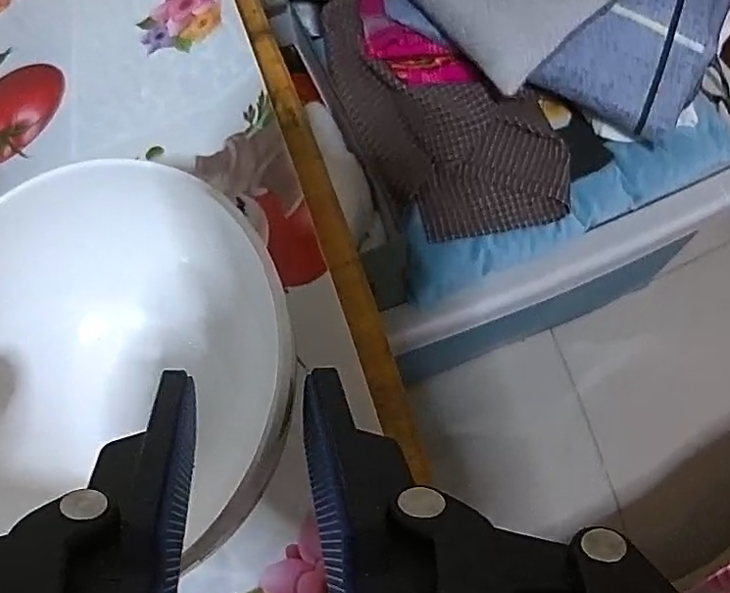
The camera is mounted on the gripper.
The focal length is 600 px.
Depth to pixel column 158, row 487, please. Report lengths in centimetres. about 8.4 cm
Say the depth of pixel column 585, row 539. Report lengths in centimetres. about 7.8 cm
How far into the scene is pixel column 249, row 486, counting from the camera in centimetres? about 11.9 cm
